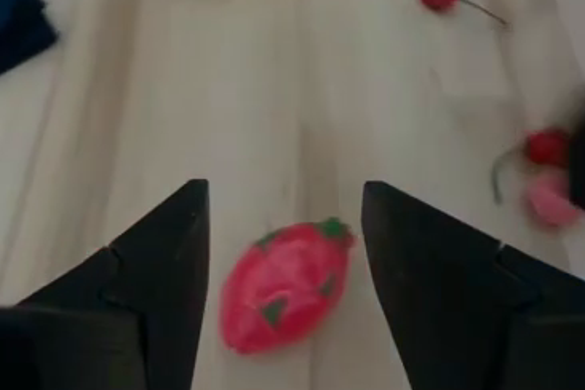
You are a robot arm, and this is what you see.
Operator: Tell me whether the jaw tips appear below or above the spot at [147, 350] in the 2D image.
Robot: above
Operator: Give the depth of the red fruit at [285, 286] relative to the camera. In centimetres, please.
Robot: 22.6 cm
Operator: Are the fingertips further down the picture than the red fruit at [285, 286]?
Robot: no
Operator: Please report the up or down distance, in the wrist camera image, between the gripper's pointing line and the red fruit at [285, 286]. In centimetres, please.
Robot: 9.1 cm down
